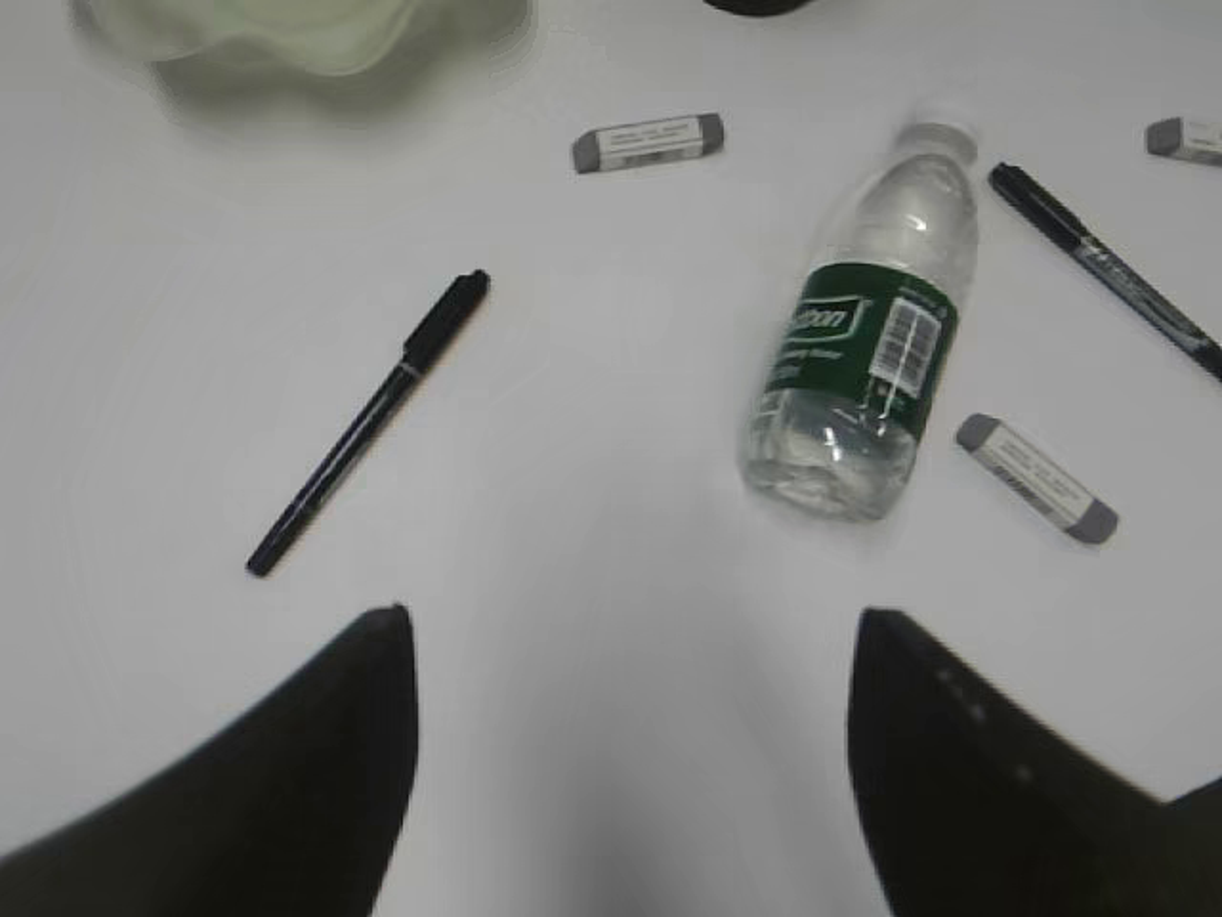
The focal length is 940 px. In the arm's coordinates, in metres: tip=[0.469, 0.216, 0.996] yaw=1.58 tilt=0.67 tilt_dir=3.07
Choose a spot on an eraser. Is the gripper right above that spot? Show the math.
Eraser: at (697, 134)
Where the gripper would land: (578, 713)
Gap right in the image ≈ 0.045 m
Gap up in the image ≈ 0.235 m
Image right, in the arm's axes = (cos(yaw), sin(yaw)) = (cos(1.58), sin(1.58)) = (-0.009, 1.000)
Image up, in the arm's axes = (-sin(yaw), cos(yaw)) = (-1.000, -0.009)
Move = gap right × image right + gap up × image up = 0.045 × (-0.009, 1.000) + 0.235 × (-1.000, -0.009) = (-0.235, 0.043) m
New position = tip + move = (0.469, 0.216) + (-0.235, 0.043) = (0.234, 0.259) m
Distance to move = √((-0.235)² + 0.043²) = 0.239 m
Lined up (within 0.02 m)? 0.239 ≥ 0.02, so no
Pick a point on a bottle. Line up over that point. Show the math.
Bottle: at (837, 421)
Where the gripper would land: (578, 713)
Gap right in the image ≈ 0.084 m
Gap up in the image ≈ 0.095 m
Image right, in the arm's axes = (cos(yaw), sin(yaw)) = (cos(1.58), sin(1.58)) = (-0.009, 1.000)
Image up, in the arm's axes = (-sin(yaw), cos(yaw)) = (-1.000, -0.009)
Move = gap right × image right + gap up × image up = 0.084 × (-0.009, 1.000) + 0.095 × (-1.000, -0.009) = (-0.096, 0.083) m
New position = tip + move = (0.469, 0.216) + (-0.096, 0.083) = (0.373, 0.299) m
Distance to move = √((-0.096)² + 0.083²) = 0.127 m
Lined up before moving (within 0.02 m)? 0.127 ≥ 0.02, so no
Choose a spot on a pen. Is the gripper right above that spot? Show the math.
Pen: at (447, 316)
Where the gripper would land: (578, 713)
Gap right in the image ≈ -0.055 m
Gap up in the image ≈ 0.148 m
Image right, in the arm's axes = (cos(yaw), sin(yaw)) = (cos(1.58), sin(1.58)) = (-0.009, 1.000)
Image up, in the arm's axes = (-sin(yaw), cos(yaw)) = (-1.000, -0.009)
Move = gap right × image right + gap up × image up = -0.055 × (-0.009, 1.000) + 0.148 × (-1.000, -0.009) = (-0.148, -0.056) m
New position = tip + move = (0.469, 0.216) + (-0.148, -0.056) = (0.321, 0.160) m
Distance to move = √((-0.148)² + (-0.056)²) = 0.158 m
Lined up (within 0.02 m)? 0.158 ≥ 0.02, so no
